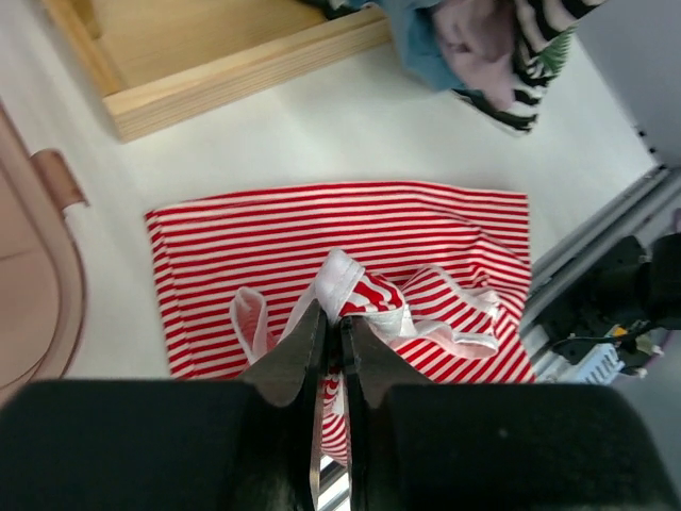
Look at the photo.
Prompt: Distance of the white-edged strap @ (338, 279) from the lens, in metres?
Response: 0.127 m

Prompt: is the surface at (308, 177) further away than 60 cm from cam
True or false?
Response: False

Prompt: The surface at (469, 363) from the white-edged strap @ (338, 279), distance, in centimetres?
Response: 29.0 cm

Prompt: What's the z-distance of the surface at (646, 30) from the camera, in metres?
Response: 0.585 m

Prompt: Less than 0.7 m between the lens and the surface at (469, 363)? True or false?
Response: True

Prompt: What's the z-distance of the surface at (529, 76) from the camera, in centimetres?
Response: 49.0 cm

